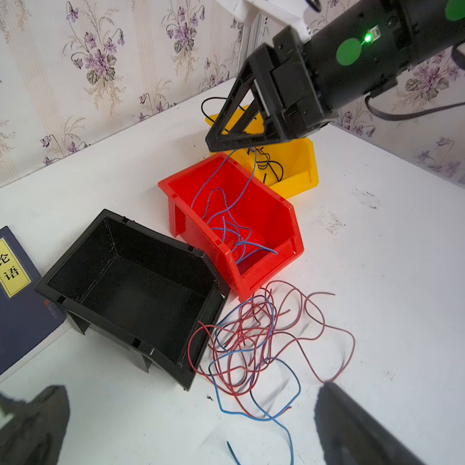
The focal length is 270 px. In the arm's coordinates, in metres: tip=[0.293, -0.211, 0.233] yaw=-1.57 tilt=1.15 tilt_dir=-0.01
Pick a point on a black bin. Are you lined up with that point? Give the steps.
Black bin: at (133, 282)
Going straight down, the gripper lands at: (185, 449)
Error right in the picture: about -0.072 m
Error up in the picture: about 0.173 m
Picture right, in the arm's axes = (cos(yaw), sin(yaw)) = (cos(-1.57), sin(-1.57)) = (0.001, -1.000)
Picture up, in the arm's axes = (-sin(yaw), cos(yaw)) = (1.000, 0.001)
Move = error right * picture right + error up * picture up = -0.072 * (0.001, -1.000) + 0.173 * (1.000, 0.001) = (0.173, 0.072) m
Target = tip + move = (0.293, -0.211) + (0.173, 0.072) = (0.466, -0.139) m
Length of the move = sqrt(0.173^2 + 0.072^2) = 0.187 m
Lined up (within 0.02 m)? 0.187 >= 0.02, so no
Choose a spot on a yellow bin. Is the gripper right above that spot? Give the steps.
Yellow bin: at (291, 178)
Going straight down, the gripper lands at: (185, 449)
Error right in the picture: about 0.165 m
Error up in the picture: about 0.330 m
Picture right, in the arm's axes = (cos(yaw), sin(yaw)) = (cos(-1.57), sin(-1.57)) = (0.001, -1.000)
Picture up, in the arm's axes = (-sin(yaw), cos(yaw)) = (1.000, 0.001)
Move = error right * picture right + error up * picture up = 0.165 * (0.001, -1.000) + 0.330 * (1.000, 0.001) = (0.330, -0.165) m
Target = tip + move = (0.293, -0.211) + (0.330, -0.165) = (0.623, -0.376) m
Length of the move = sqrt(0.330^2 + (-0.165)^2) = 0.369 m
Lined up (within 0.02 m)? 0.369 >= 0.02, so no
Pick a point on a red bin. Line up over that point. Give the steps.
Red bin: at (264, 212)
Going straight down, the gripper lands at: (185, 449)
Error right in the picture: about 0.109 m
Error up in the picture: about 0.259 m
Picture right, in the arm's axes = (cos(yaw), sin(yaw)) = (cos(-1.57), sin(-1.57)) = (0.001, -1.000)
Picture up, in the arm's axes = (-sin(yaw), cos(yaw)) = (1.000, 0.001)
Move = error right * picture right + error up * picture up = 0.109 * (0.001, -1.000) + 0.259 * (1.000, 0.001) = (0.259, -0.109) m
Target = tip + move = (0.293, -0.211) + (0.259, -0.109) = (0.552, -0.320) m
Length of the move = sqrt(0.259^2 + (-0.109)^2) = 0.281 m
Lined up before the move (within 0.02 m)? 0.281 >= 0.02, so no
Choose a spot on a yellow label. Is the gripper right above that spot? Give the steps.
Yellow label: at (14, 279)
Going straight down, the gripper lands at: (185, 449)
Error right in the picture: about -0.227 m
Error up in the picture: about 0.171 m
Picture right, in the arm's axes = (cos(yaw), sin(yaw)) = (cos(-1.57), sin(-1.57)) = (0.001, -1.000)
Picture up, in the arm's axes = (-sin(yaw), cos(yaw)) = (1.000, 0.001)
Move = error right * picture right + error up * picture up = -0.227 * (0.001, -1.000) + 0.171 * (1.000, 0.001) = (0.171, 0.227) m
Target = tip + move = (0.293, -0.211) + (0.171, 0.227) = (0.464, 0.016) m
Length of the move = sqrt(0.171^2 + 0.227^2) = 0.284 m
Lined up (within 0.02 m)? 0.284 >= 0.02, so no
